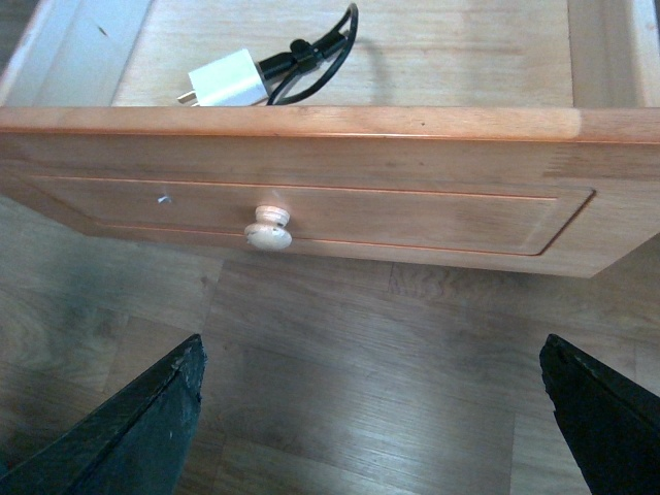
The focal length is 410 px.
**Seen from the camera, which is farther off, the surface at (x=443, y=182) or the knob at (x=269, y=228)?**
the knob at (x=269, y=228)

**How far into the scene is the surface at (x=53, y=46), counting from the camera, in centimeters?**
26.6 centimeters

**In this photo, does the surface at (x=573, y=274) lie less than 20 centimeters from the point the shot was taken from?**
no

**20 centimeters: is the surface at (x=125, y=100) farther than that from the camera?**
yes

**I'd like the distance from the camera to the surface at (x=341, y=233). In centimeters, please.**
23.6 centimeters

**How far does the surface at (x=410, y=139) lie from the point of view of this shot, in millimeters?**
144 millimeters

